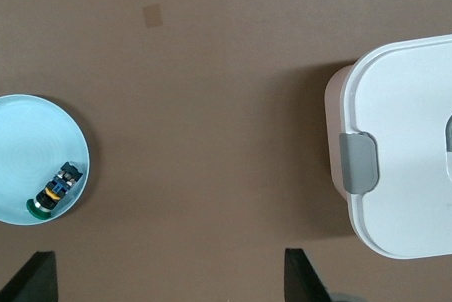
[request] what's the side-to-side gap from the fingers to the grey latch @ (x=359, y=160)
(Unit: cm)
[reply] 17.8 cm right, more or less.
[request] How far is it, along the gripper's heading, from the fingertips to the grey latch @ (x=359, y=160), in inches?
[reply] Roughly 9.3 in.
